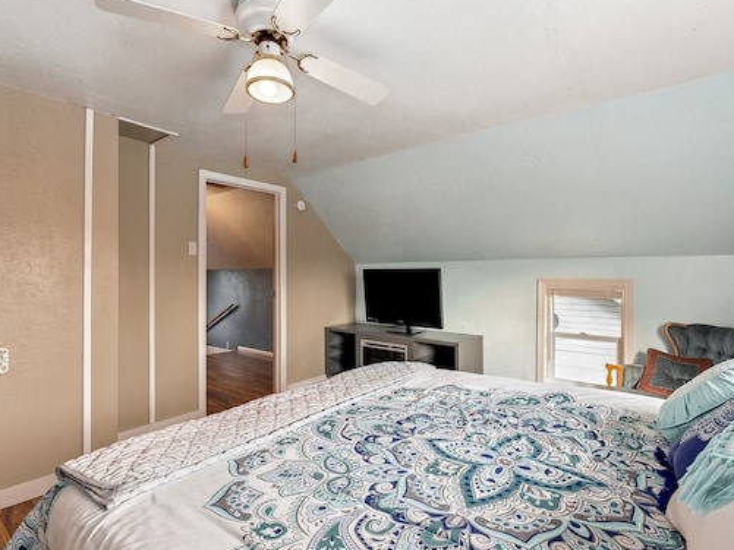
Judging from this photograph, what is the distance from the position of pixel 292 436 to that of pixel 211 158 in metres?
2.84

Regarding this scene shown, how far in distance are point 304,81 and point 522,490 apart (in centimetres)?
207

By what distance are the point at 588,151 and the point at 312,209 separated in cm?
274

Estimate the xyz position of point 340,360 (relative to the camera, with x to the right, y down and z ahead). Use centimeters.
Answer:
(-30, 98, 471)

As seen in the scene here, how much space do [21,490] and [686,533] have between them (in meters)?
3.01

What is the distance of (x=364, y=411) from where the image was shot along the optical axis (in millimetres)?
1723

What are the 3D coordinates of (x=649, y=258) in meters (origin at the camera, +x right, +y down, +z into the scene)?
(2.21, -0.13, 3.23)

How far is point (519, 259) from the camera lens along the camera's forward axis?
389cm

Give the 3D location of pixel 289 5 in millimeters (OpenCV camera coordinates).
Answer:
(-250, -872, 1348)

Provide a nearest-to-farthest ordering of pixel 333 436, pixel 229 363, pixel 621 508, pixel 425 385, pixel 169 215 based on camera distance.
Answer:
pixel 621 508, pixel 333 436, pixel 425 385, pixel 169 215, pixel 229 363

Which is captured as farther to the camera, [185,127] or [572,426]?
[185,127]

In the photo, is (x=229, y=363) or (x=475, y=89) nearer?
(x=475, y=89)

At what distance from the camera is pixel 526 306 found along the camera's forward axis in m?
3.83

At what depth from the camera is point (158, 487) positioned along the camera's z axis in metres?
1.15

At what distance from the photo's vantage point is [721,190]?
2557 mm

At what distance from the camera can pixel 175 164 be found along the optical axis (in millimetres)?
3363

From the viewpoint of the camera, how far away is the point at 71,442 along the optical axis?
2.44m

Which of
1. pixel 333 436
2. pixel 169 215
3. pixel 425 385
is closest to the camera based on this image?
pixel 333 436

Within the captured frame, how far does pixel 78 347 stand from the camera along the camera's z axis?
8.09 ft

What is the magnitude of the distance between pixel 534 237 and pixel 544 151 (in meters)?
0.94

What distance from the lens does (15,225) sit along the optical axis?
225 centimetres

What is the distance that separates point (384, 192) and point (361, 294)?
159 cm

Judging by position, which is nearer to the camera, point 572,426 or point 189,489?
point 189,489
